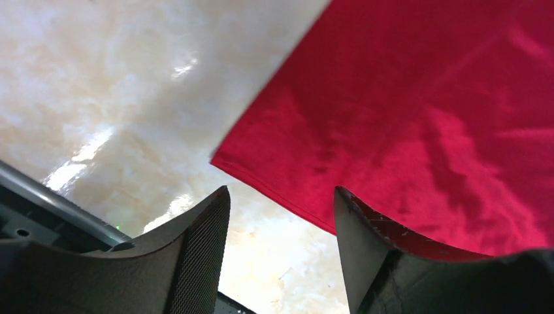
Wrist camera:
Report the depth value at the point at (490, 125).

approx. 18.1 centimetres

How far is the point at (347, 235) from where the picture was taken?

approx. 11.4 centimetres

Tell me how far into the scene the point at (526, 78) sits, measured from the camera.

approx. 16.5 centimetres

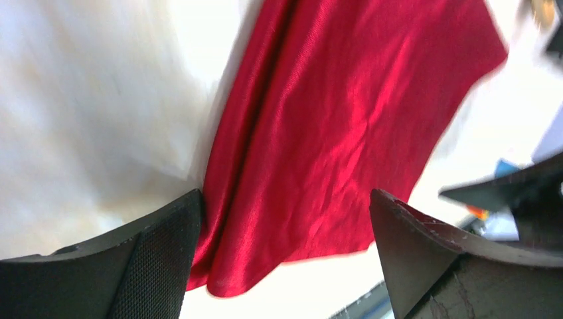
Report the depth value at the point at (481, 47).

approx. 25.4 centimetres

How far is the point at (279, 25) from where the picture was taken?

approx. 13.3 centimetres

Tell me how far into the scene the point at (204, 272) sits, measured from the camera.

approx. 17.4 centimetres

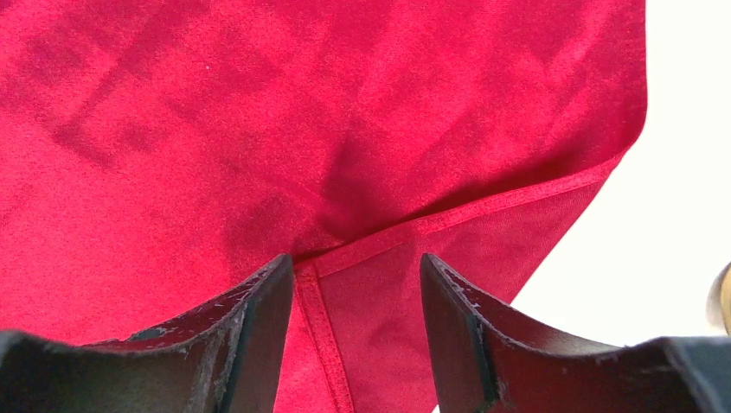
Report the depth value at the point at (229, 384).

approx. 7.6 centimetres

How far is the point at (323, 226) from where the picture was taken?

approx. 15.3 centimetres

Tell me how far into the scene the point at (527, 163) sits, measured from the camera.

approx. 15.9 centimetres

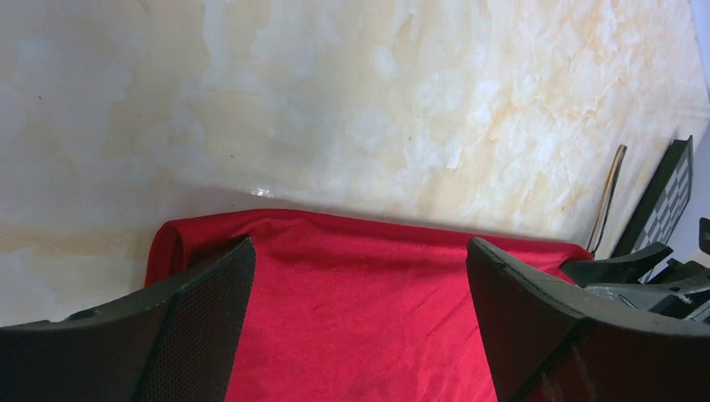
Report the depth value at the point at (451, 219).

approx. 25.5 centimetres

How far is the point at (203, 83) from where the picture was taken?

approx. 12.8 centimetres

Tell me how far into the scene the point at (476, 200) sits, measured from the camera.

approx. 26.7 centimetres

